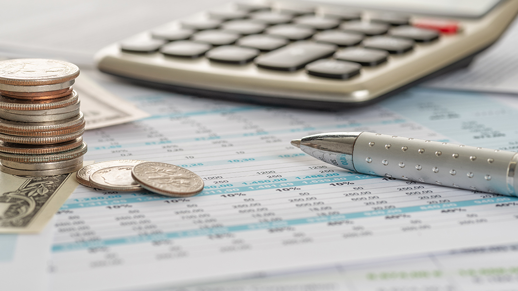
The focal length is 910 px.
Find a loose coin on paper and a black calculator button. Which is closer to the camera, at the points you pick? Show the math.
Loose coin on paper: pixel (167, 179), depth ≈ 22.1 cm
Black calculator button: pixel (294, 56), depth ≈ 29.8 cm
Compare the depths: 22.1 < 29.8
Closer: loose coin on paper
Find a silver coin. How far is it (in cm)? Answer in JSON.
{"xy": [30, 72], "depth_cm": 22.3}
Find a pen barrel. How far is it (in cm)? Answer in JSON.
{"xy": [444, 163], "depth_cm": 21.8}
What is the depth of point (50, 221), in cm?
20.4
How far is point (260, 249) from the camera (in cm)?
19.3
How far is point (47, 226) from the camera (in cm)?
20.2
